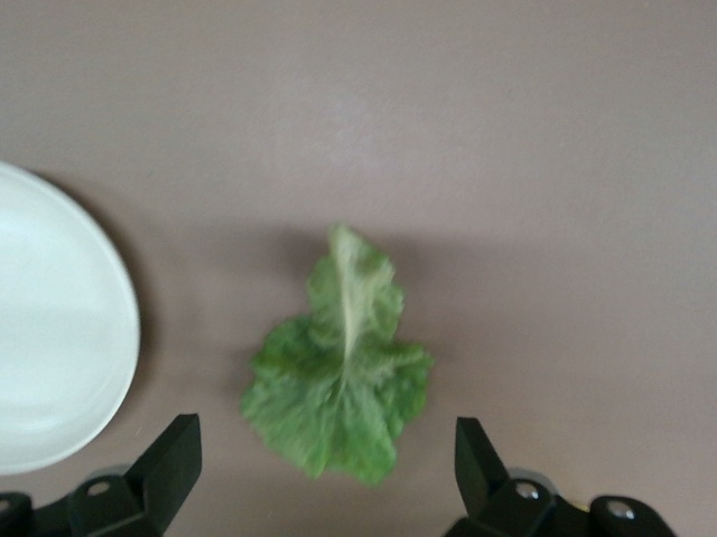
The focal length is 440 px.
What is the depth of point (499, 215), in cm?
27.4
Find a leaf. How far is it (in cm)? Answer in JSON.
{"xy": [337, 388], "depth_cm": 27.8}
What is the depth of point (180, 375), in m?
0.29
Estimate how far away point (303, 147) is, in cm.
26.7
